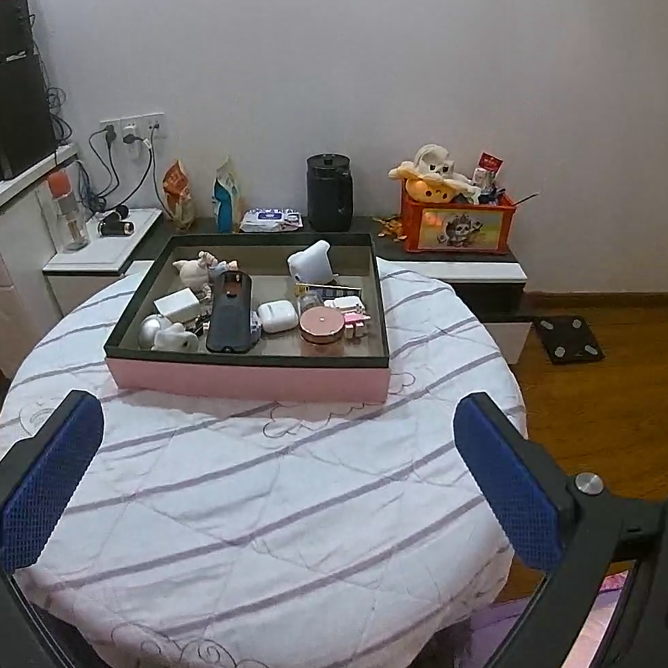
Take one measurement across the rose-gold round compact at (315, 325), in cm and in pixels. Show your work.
Actual span ≈ 4.2 cm
Endpoints: (300, 325), (343, 325)
Span in pixels = 343 − 300 = 43 px
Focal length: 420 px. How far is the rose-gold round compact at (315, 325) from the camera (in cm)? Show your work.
Depth = focal length × actual span ÷ span in pixels = 420 × 4.2 ÷ 43 = 41.0 cm
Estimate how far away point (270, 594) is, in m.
0.24
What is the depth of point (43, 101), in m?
1.18
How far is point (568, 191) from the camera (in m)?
1.23
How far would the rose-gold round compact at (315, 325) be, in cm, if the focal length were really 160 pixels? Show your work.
Depth = focal length × actual span ÷ span in pixels = 160 × 4.2 ÷ 43 = 15.6 cm
